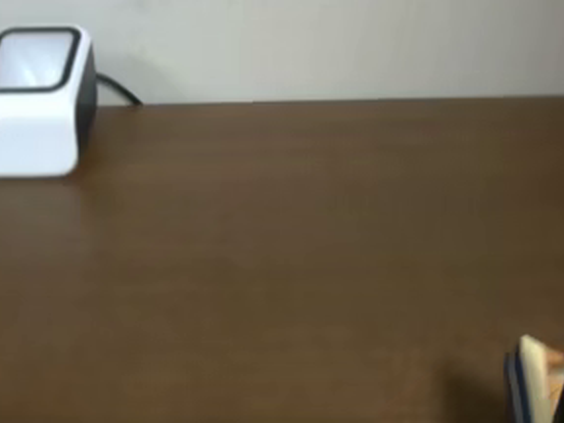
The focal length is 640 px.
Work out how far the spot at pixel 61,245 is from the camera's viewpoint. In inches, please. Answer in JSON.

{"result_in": 16.6}

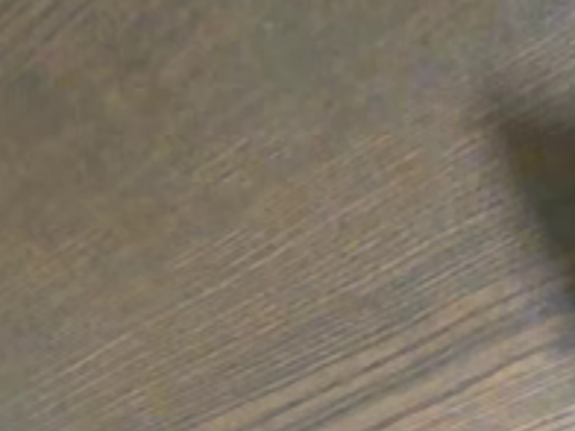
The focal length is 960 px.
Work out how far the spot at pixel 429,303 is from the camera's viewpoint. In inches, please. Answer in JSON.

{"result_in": 12.5}

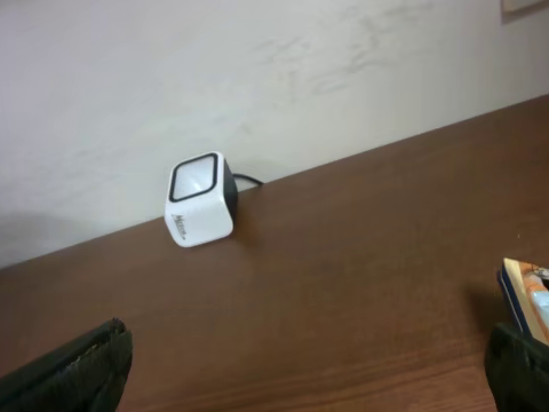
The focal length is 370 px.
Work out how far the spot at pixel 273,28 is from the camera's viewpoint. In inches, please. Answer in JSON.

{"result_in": 20.9}

